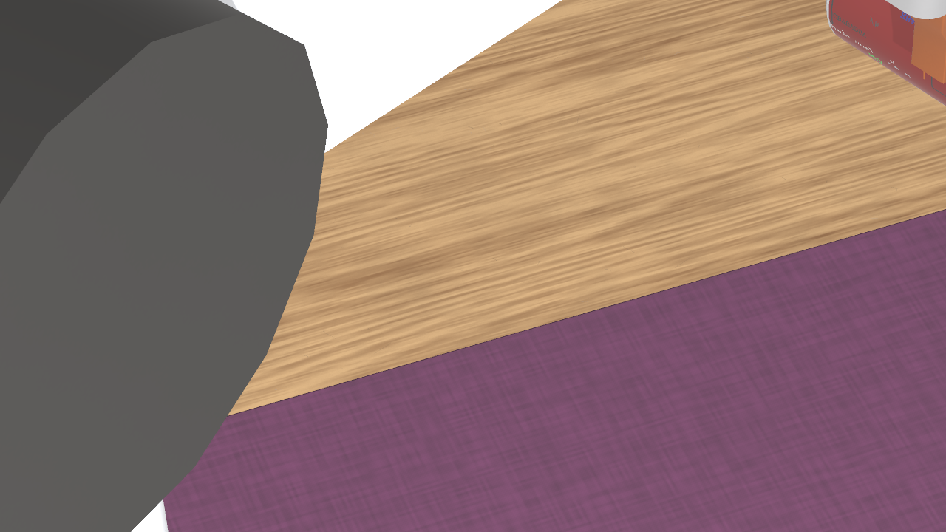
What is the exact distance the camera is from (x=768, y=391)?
1.142 meters

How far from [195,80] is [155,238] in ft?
0.090

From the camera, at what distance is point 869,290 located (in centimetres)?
117.7

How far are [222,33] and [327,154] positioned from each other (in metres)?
1.802

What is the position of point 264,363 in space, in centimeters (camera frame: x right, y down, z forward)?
(-14.7, 6.9, 211.8)

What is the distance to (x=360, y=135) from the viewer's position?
2.272 meters

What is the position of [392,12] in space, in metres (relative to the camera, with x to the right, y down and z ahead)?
(-0.014, -0.046, 0.542)

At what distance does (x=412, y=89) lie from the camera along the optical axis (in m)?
0.566

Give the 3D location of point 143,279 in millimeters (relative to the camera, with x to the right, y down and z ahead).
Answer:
(-52, 2, 471)

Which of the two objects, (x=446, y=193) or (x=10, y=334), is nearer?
(x=10, y=334)

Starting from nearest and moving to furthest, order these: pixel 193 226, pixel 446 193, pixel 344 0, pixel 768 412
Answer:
pixel 193 226 → pixel 344 0 → pixel 768 412 → pixel 446 193

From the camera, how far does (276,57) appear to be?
47.5 cm

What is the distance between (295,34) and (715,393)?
64.0 cm

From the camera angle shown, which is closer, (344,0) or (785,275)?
(344,0)

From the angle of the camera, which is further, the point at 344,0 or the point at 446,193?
the point at 446,193

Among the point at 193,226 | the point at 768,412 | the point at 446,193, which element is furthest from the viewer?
the point at 446,193

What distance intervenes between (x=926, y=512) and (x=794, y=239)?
1109 mm

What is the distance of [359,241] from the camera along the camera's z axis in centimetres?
219.8

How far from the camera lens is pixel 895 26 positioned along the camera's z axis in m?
1.007

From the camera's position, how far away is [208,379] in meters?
0.506

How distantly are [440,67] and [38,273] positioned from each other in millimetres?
146

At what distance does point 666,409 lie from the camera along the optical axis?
113.5 centimetres

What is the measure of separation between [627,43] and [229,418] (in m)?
1.254
